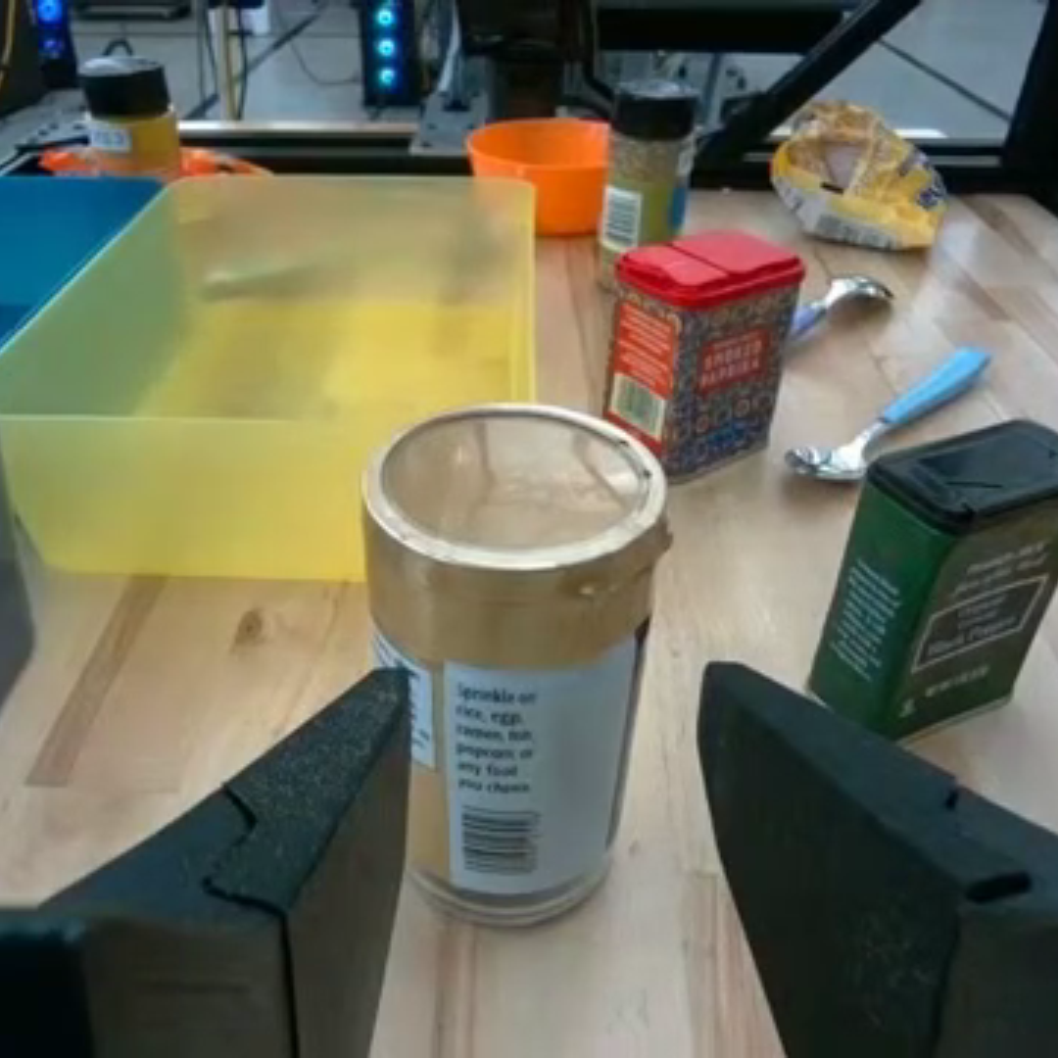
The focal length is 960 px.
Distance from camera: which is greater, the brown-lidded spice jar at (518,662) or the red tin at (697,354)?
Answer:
the red tin
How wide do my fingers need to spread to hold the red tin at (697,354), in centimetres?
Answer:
7 centimetres
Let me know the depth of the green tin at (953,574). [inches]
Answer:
9 inches
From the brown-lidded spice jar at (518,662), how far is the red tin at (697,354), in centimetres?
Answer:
21 centimetres
